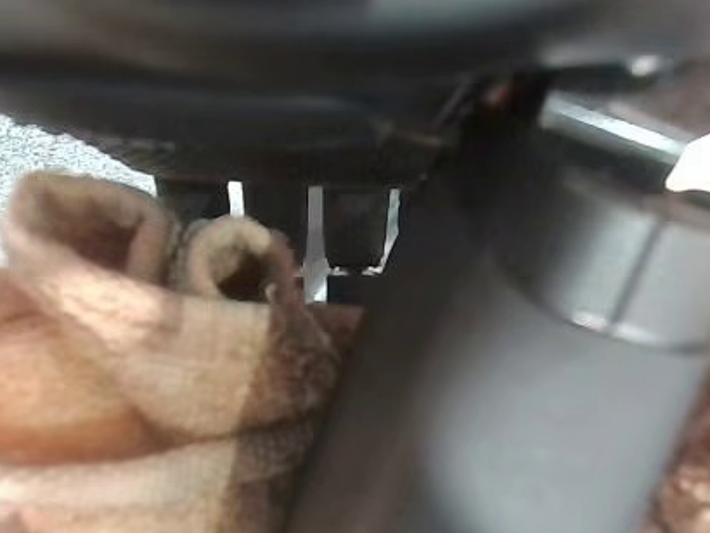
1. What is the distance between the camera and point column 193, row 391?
~7.7 centimeters
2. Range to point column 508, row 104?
~5.9 centimeters
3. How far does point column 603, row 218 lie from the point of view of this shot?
~5.3 centimeters
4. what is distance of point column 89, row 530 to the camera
~7.5 centimeters
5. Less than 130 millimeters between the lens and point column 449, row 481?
yes
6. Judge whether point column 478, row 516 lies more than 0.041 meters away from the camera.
yes
